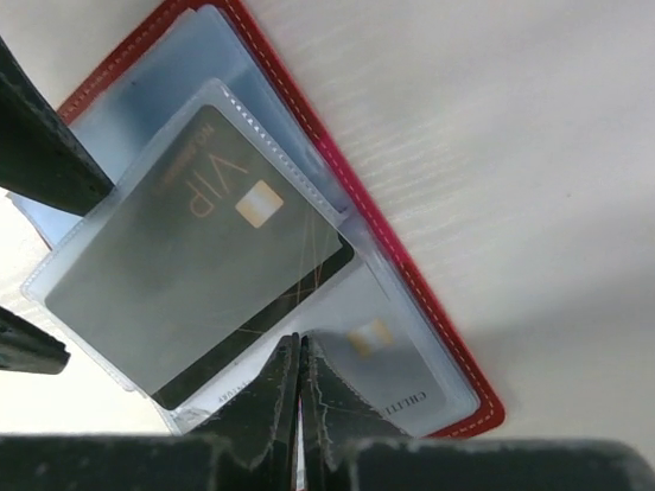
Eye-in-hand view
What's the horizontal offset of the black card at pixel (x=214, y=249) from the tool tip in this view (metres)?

Around 0.025 metres to the left.

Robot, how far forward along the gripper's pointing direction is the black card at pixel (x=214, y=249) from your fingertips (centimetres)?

Estimated 2.0 centimetres.

